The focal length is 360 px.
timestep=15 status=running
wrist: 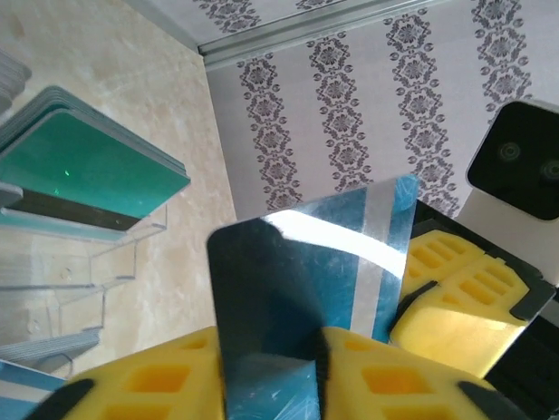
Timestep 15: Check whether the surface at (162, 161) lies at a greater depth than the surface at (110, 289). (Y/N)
N
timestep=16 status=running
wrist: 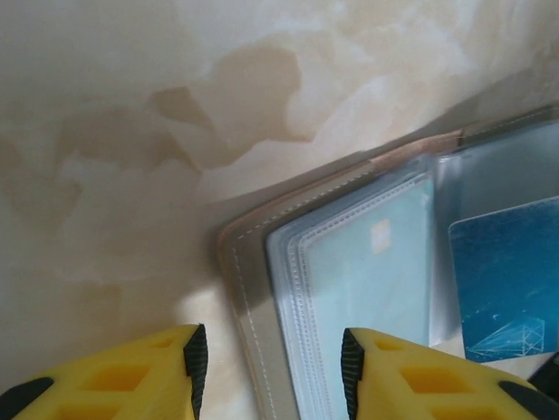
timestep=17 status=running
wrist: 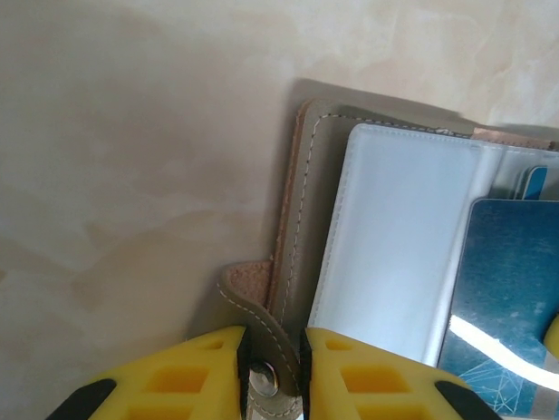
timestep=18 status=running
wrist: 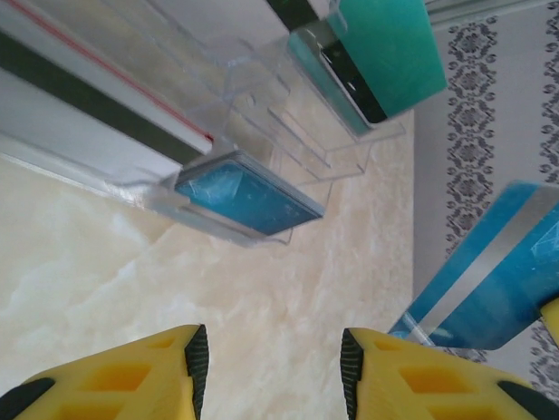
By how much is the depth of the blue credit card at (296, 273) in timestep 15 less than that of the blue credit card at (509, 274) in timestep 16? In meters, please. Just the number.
0.06
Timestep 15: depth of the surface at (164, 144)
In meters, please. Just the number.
0.41
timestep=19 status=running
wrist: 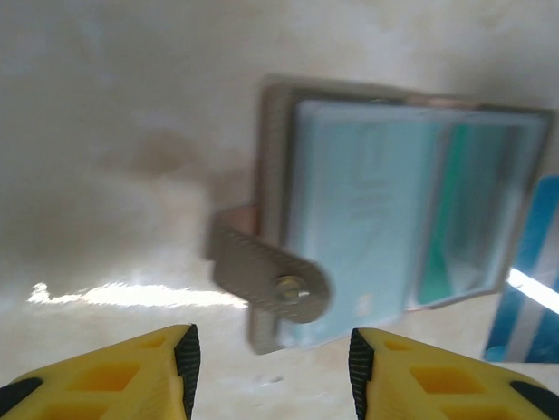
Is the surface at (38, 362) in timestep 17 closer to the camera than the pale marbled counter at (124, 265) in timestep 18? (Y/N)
Y
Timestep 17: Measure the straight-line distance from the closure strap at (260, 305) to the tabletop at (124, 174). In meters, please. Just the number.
0.04
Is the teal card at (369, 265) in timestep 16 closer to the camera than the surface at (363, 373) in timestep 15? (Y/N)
N
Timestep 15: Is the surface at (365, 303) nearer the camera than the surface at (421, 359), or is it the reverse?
surface at (421, 359)
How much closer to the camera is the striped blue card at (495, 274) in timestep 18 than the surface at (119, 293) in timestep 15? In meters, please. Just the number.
0.18
